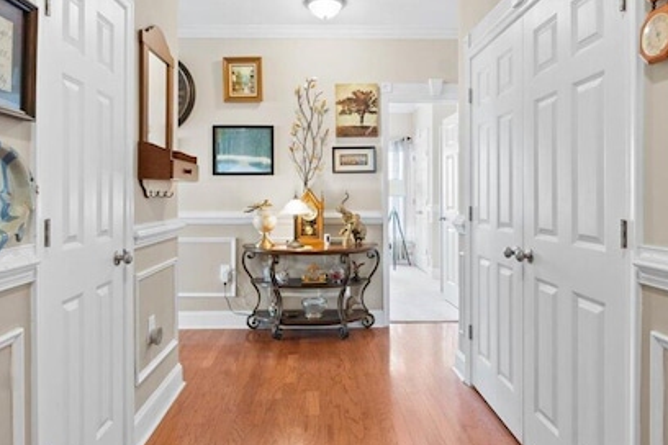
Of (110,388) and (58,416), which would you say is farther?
(110,388)

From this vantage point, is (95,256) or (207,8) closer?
(95,256)

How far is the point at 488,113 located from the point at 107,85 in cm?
186

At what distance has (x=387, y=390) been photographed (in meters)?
3.01

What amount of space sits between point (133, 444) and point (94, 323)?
69 cm

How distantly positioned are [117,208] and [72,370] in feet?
2.15

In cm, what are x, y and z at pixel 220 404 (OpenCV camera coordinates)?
(-62, 98, 279)

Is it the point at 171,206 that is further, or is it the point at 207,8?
the point at 207,8

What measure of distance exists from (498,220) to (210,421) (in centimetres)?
176

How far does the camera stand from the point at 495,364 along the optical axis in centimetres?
268

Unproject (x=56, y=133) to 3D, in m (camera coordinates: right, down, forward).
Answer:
(-0.87, -0.28, 1.58)

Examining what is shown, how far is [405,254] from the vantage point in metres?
8.40

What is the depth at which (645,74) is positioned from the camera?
1443 millimetres

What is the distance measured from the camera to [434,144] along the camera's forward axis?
6494 mm

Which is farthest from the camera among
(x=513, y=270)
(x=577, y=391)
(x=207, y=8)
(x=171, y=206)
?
(x=207, y=8)

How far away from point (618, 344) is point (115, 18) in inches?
86.1

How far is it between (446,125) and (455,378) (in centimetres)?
351

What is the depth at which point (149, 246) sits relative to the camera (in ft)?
8.27

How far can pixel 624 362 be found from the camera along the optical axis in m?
1.55

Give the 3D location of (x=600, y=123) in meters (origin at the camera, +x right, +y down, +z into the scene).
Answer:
(0.86, -0.32, 1.65)

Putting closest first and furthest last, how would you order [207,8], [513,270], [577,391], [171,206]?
[577,391], [513,270], [171,206], [207,8]

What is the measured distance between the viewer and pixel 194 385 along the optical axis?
10.1 ft

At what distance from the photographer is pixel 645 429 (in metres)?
1.50
